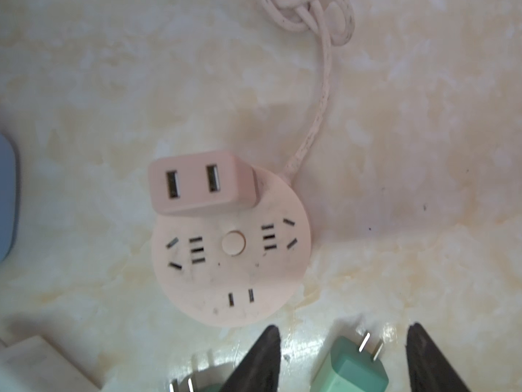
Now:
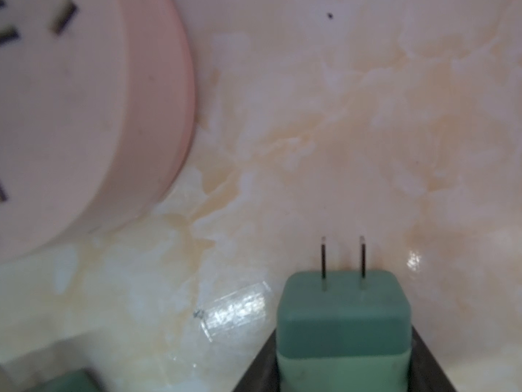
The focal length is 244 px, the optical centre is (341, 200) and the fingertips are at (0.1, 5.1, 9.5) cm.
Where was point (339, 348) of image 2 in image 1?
[355, 381]
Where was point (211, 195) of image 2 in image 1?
[306, 297]
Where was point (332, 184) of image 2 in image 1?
[362, 299]
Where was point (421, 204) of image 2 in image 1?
[401, 313]
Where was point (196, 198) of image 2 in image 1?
[299, 298]
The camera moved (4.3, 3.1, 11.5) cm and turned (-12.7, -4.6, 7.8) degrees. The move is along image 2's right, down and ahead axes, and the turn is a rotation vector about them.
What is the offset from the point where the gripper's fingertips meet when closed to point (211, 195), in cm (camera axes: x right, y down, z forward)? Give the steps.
Match in image 1: (306, 297)
Lens distortion: small
Corrected for the turn = (306, 297) rotated by (12.7, 4.6, -7.8) degrees = (336, 241)
Disparity in x = 336 - 211 = 125 px
Pixels from centre = 336 - 341 = -5 px
Depth = (focal length * move right - pixels from centre * move ahead) / disparity = (244 * 4.3 - (-5) * 11.5) / 125 = (1049.2 - (-57.5)) / 125 = 1106.7 / 125 = 8.9 cm
Right of the camera = (x - centre x) * depth / focal length = (211 - 341) * 8.9 / 244 = -4.7 cm
Down from the camera = (y - centre y) * depth / focal length = (195 - 200) * 8.9 / 244 = -0.2 cm
From the fingertips = (right, down, depth) - fingertips = (-4.7, -0.2, 8.9) - (0.1, 5.1, 9.5) = (-4.8, -5.3, -0.6) cm
Would the fingertips close on that exact spot? no
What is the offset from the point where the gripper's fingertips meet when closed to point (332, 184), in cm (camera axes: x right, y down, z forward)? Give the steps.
Match in image 1: (362, 299)
Lens distortion: small
Corrected for the turn = (362, 299) rotated by (12.7, 4.6, -7.8) degrees = (389, 236)
Disparity in x = 389 - 332 = 57 px
Pixels from centre = 389 - 341 = 48 px
Depth = (focal length * move right - pixels from centre * move ahead) / disparity = (244 * 4.3 - 48 * 11.5) / 57 = (1049.2 - 552) / 57 = 497.2 / 57 = 8.7 cm
Right of the camera = (x - centre x) * depth / focal length = (332 - 341) * 8.7 / 244 = -0.3 cm
Down from the camera = (y - centre y) * depth / focal length = (184 - 200) * 8.7 / 244 = -0.6 cm
From the fingertips = (right, down, depth) - fingertips = (-0.3, -0.6, 8.7) - (0.1, 5.1, 9.5) = (-0.4, -5.7, -0.8) cm
Would the fingertips close on that exact spot? no
